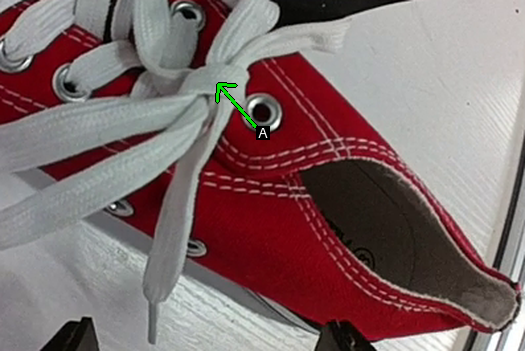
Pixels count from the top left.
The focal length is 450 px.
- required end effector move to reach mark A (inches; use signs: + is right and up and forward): (0.0, 2.0, 1.0)
